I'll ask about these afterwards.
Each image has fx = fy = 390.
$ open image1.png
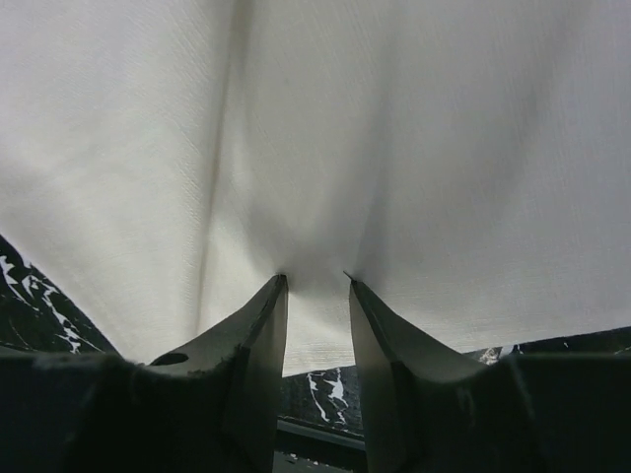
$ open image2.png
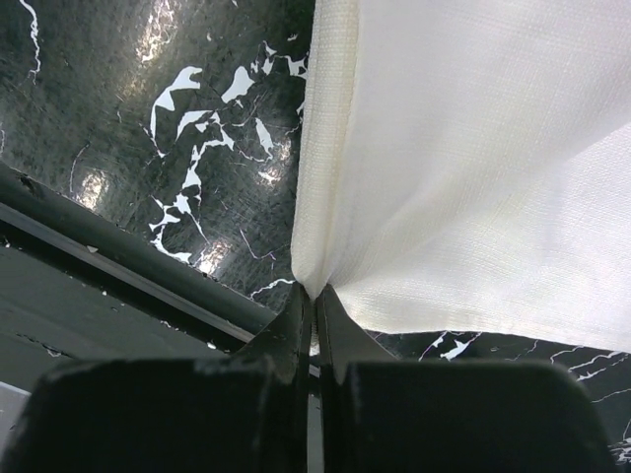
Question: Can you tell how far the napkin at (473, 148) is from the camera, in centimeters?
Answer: 14.4cm

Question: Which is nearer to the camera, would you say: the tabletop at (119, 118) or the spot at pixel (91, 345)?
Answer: the tabletop at (119, 118)

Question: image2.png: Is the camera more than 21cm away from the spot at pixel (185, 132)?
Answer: no

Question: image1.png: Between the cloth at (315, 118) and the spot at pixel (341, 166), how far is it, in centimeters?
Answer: 1.7cm

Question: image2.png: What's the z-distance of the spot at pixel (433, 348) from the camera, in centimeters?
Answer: 20.9cm

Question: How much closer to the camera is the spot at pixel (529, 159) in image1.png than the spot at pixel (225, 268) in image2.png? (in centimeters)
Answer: 7.7cm

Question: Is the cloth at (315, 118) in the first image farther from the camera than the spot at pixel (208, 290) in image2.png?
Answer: no

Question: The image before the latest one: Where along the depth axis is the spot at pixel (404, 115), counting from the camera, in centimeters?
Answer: 10.9cm

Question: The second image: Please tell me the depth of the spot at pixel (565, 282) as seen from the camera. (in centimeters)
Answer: 17.6cm

